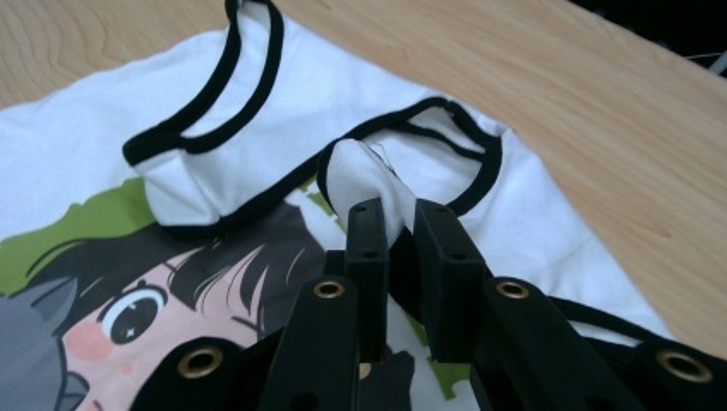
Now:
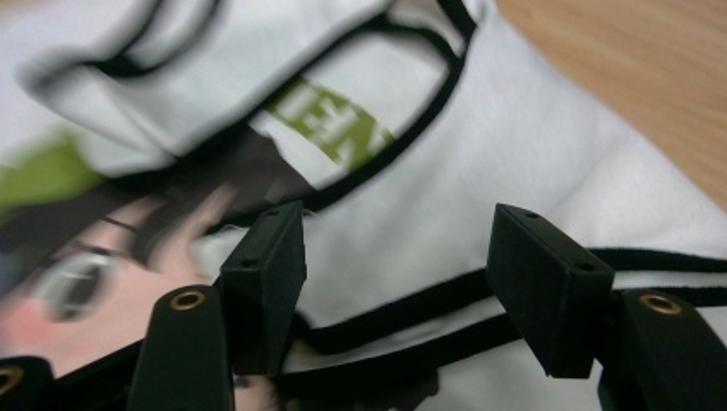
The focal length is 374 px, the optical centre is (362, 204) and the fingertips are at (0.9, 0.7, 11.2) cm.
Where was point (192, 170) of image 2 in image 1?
[235, 229]
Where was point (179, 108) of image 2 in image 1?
[230, 177]
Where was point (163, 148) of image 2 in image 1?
[214, 208]
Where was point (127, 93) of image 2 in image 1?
[191, 160]
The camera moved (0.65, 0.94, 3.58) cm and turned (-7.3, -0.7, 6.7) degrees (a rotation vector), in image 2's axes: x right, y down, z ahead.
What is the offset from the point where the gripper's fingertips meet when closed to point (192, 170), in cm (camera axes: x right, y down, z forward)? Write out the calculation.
In image 1: (235, 229)
Lens distortion: small
With the camera's turn undone = (235, 229) rotated by (7.3, 0.7, -6.7) degrees = (241, 196)
Parallax in x = 241 - 192 = 49 px
Pixels from centre = 241 - 362 = -121 px
Depth = (focal length * move right - pixels from centre * move ahead) / parallax = (374 * 0.65 - (-121) * 3.58) / 49 = (243.1 - (-433.18)) / 49 = 676.28 / 49 = 13.8 cm
Right of the camera = (x - centre x) * depth / focal length = (192 - 362) * 13.8 / 374 = -6.3 cm
Down from the camera = (y - centre y) * depth / focal length = (170 - 204) * 13.8 / 374 = -1.3 cm
Offset = (right, down, depth) - fingertips = (-6.3, -1.3, 13.8) - (0.9, 0.7, 11.2) = (-7.2, -2.0, 2.6) cm
Between the fingers? no
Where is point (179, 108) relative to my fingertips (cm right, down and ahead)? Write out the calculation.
In image 1: (230, 177)
Lens distortion: small
With the camera's turn undone = (230, 177) rotated by (7.3, 0.7, -6.7) degrees = (228, 144)
Parallax in x = 228 - 179 = 49 px
Pixels from centre = 228 - 362 = -134 px
Depth = (focal length * move right - pixels from centre * move ahead) / parallax = (374 * 0.65 - (-134) * 3.58) / 49 = (243.1 - (-479.72)) / 49 = 722.82 / 49 = 14.8 cm
Right of the camera = (x - centre x) * depth / focal length = (179 - 362) * 14.8 / 374 = -7.2 cm
Down from the camera = (y - centre y) * depth / focal length = (108 - 204) * 14.8 / 374 = -3.8 cm
Offset = (right, down, depth) - fingertips = (-7.2, -3.8, 14.8) - (0.9, 0.7, 11.2) = (-8.1, -4.5, 3.6) cm
Between the fingers? no
